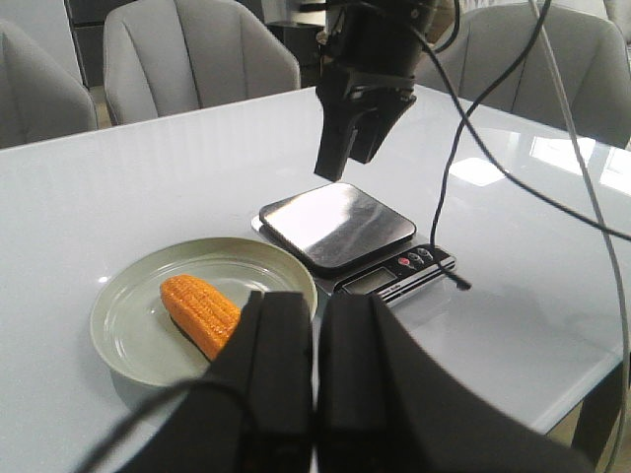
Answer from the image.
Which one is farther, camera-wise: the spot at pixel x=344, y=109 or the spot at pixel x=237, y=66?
the spot at pixel x=237, y=66
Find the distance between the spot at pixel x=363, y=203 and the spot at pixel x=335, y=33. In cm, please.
24 cm
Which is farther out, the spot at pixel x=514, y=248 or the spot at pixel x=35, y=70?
the spot at pixel x=35, y=70
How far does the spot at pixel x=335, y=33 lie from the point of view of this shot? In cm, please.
38 cm
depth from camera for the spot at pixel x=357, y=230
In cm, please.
53 cm
